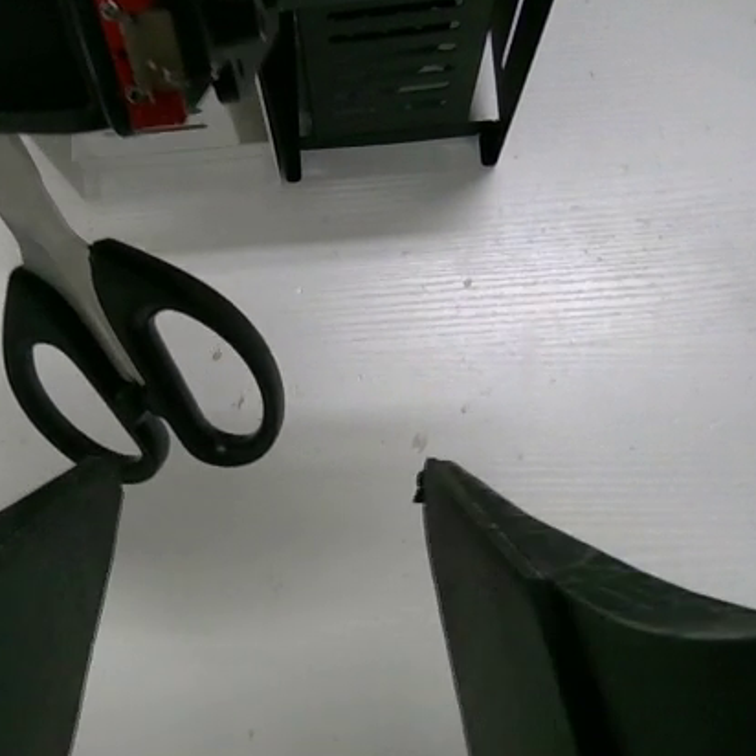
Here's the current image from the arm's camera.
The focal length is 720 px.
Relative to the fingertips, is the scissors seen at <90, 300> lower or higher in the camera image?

higher

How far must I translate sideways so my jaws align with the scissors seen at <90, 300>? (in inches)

left: 1.5 inches

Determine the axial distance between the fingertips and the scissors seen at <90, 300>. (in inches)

1.2 inches

